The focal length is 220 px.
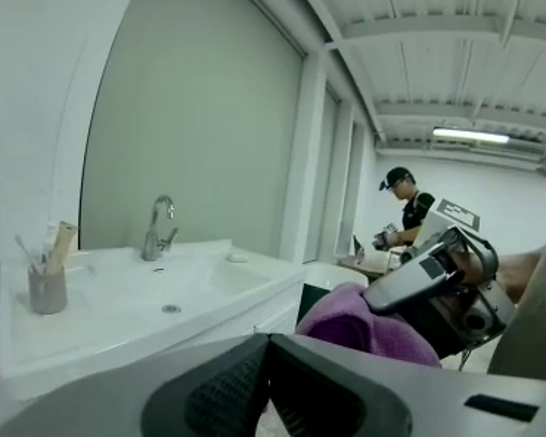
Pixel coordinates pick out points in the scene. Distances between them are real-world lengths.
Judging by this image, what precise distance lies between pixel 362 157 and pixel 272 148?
2295 mm

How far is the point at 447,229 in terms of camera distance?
0.603 ft

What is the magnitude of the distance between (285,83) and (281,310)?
1.797 m

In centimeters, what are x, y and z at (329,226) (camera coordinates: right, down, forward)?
(74.5, 10.5, 287.9)

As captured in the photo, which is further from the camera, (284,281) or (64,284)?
(284,281)

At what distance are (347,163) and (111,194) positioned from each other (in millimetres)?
2764

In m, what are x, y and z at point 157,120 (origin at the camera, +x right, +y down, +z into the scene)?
(-0.536, -0.462, 0.925)

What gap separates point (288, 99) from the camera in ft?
5.983

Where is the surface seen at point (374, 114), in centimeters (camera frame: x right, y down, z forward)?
(164.3, -169.7, 329.8)

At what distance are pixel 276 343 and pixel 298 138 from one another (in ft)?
6.634

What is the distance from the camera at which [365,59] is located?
2.316 m

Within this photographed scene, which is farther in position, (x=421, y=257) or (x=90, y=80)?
(x=90, y=80)

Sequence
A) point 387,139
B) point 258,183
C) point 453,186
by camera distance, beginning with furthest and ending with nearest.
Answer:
point 387,139 > point 453,186 > point 258,183

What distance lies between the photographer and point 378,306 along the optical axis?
160 mm

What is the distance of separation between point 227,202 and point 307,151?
923 millimetres

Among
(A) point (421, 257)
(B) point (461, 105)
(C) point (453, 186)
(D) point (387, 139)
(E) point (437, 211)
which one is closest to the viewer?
(A) point (421, 257)

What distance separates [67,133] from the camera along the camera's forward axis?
52.4 centimetres

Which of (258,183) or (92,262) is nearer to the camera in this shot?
(92,262)

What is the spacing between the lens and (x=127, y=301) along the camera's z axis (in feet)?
1.953

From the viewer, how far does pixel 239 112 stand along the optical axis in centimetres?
136.8

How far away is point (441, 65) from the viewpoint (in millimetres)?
2043

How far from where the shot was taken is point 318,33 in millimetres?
1772

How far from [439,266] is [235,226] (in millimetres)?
1361
